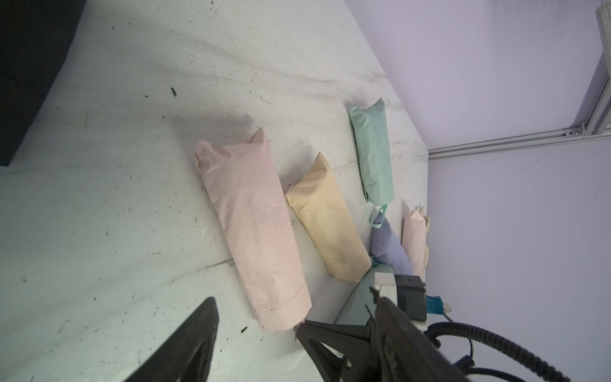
what depth is the point at 171,27 at
Report lengths in inches. Digits only.
7.0
Depth of the point at 233,320 from the viewer? Report lengths in inches. Digits only.
8.1
Measure the straight-line distance from the point at 502,98 to the point at 496,29. Report lengths in inches. Digits only.
8.9
I'd like the distance from the camera to the point at 101,102. Report lengths in inches. Digits only.
5.7
Find the distance between the point at 233,320 and the point at 314,225. Report lengths in inches. Digits only.
4.9
Which is closer to the camera if you compare the point at 502,98 and the point at 496,29?
point at 496,29
